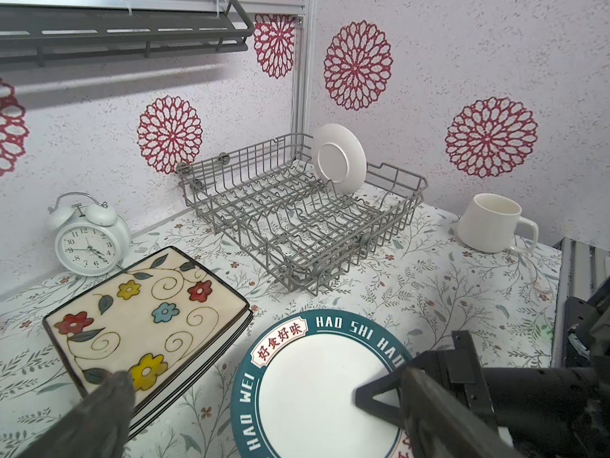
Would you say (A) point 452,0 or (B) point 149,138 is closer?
(B) point 149,138

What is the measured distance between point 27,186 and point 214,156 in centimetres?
41.6

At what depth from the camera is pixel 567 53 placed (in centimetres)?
58.9

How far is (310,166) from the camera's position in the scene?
37.09 inches

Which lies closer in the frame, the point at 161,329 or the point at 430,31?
the point at 161,329

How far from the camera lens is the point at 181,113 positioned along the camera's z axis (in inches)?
25.09

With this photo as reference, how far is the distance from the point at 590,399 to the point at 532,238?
492 millimetres

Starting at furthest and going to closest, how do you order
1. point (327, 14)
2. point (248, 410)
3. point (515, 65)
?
point (327, 14) → point (515, 65) → point (248, 410)

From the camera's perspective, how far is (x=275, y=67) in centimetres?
82.7

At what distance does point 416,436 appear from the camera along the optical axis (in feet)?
0.296

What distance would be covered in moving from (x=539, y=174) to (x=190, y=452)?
819 mm

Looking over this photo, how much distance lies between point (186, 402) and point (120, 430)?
0.329 meters

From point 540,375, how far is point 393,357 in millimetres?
120

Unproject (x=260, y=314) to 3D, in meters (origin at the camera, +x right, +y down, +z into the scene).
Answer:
(-0.077, 0.132, 0.461)

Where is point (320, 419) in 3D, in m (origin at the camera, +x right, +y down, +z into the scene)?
(0.013, 0.176, 0.282)

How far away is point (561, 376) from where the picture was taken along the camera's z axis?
0.735 feet

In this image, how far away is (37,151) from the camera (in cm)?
44.0

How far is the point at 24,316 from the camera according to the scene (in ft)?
1.343

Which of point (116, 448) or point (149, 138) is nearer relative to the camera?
point (116, 448)

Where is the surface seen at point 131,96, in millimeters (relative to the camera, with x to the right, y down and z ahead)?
(-358, -256, 535)

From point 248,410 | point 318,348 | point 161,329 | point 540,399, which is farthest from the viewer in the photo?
point 161,329

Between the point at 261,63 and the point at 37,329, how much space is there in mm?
761

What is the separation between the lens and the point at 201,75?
2.112ft
